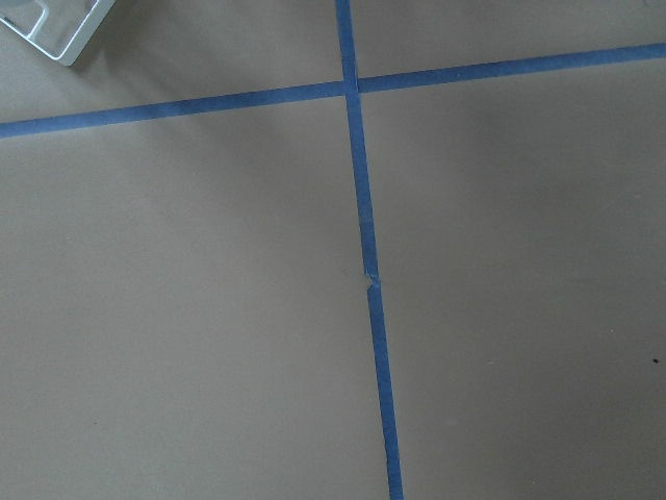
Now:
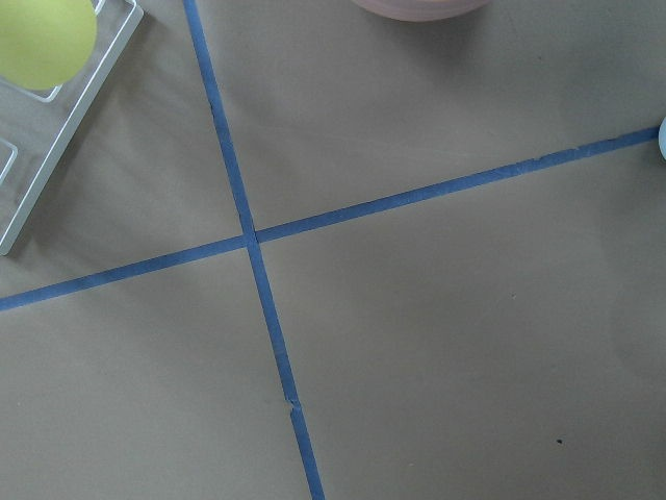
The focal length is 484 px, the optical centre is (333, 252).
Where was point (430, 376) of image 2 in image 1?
[528, 270]
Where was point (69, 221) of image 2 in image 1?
[146, 36]
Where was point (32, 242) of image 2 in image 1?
[101, 56]
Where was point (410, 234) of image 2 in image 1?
[534, 107]
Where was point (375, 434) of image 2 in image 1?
[456, 325]
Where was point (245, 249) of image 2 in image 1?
[343, 98]
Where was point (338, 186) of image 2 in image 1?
[461, 39]
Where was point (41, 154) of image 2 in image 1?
out of view
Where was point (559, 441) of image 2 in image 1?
[655, 360]
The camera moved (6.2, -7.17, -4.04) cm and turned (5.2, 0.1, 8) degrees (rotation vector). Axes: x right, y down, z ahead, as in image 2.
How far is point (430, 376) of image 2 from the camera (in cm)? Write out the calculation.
Match in image 1: (528, 270)
Lens distortion: small
With the camera's turn undone = (528, 270) rotated by (-5.2, -0.1, -8) degrees = (532, 287)
Shift in x = 532 - 430 = 102 px
Pixels from centre = 532 - 333 = 199 px
Depth = (focal length · move right - pixels from centre · move ahead) / shift = (484 · 6.2 - 199 · (-4.04)) / 102 = (3000.8 - (-803.96)) / 102 = 3804.76 / 102 = 37.3 cm
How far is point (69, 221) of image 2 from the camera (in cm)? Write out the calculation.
Match in image 1: (146, 36)
Lens distortion: small
With the camera's turn undone = (146, 36) rotated by (-5.2, -0.1, -8) degrees = (127, 113)
Shift in y = 113 - 221 = -108 px
Pixels from centre = 113 - 252 = -139 px
Depth = (focal length · move down - pixels from centre · move ahead) / shift = (484 · (-7.17) - (-139) · (-4.04)) / (-108) = (-3470.28 - 561.56) / (-108) = -4031.84 / (-108) = 37.3 cm
